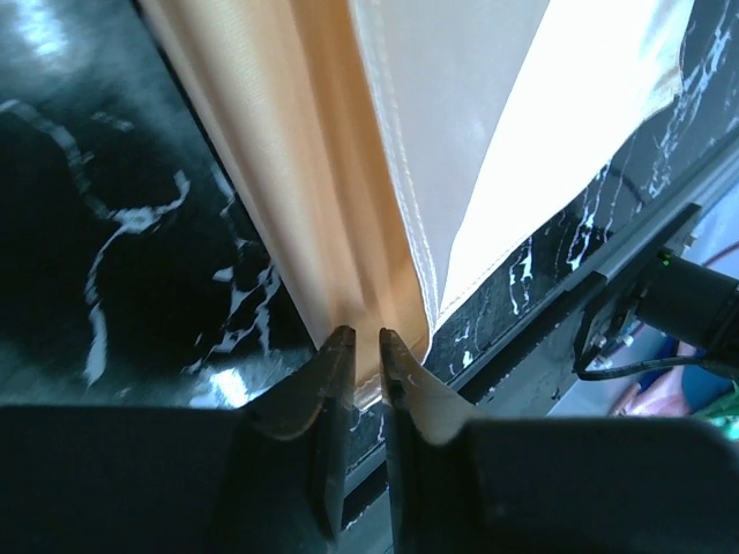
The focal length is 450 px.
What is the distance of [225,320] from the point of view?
0.117 metres

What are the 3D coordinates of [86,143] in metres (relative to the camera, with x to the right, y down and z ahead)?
(-0.051, -0.024, 0.079)

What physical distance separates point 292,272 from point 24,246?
0.061 m

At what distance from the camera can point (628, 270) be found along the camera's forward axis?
0.357 m

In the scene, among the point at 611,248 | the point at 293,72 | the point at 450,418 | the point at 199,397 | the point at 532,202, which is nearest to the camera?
the point at 450,418

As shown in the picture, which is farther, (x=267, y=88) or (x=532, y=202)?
(x=532, y=202)

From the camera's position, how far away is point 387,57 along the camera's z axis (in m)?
0.119

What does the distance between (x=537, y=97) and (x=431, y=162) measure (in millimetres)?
59

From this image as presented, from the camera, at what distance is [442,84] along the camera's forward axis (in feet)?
0.450

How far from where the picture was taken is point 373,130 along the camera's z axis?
0.124 m

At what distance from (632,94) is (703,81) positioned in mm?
113

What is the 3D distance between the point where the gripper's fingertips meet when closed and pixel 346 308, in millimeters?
12

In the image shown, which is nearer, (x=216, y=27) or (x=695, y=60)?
(x=216, y=27)

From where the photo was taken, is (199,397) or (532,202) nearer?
(199,397)

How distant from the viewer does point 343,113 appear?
4.52 inches

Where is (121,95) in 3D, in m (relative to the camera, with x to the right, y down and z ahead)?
(-0.044, -0.033, 0.079)

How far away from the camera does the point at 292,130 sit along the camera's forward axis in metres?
0.104

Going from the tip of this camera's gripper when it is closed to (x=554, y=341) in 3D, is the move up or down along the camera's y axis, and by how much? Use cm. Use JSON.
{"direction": "down", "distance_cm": 2.3}

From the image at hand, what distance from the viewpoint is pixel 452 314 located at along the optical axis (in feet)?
0.656

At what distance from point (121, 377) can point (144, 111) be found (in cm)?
6.0

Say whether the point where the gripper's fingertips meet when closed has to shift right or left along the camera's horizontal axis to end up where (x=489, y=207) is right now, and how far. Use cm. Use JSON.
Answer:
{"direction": "right", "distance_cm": 5.0}

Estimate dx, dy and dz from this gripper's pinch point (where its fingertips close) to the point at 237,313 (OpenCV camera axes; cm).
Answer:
(-3.3, -1.1, -3.1)

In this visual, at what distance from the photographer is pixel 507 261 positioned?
21.4 centimetres

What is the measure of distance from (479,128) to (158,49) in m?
0.110

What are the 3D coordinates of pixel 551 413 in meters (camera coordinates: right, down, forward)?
(0.161, 0.118, 0.399)

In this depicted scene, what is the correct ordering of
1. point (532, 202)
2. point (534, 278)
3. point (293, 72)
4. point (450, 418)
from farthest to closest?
point (534, 278) → point (532, 202) → point (293, 72) → point (450, 418)

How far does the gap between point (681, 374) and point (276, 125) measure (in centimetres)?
79.0
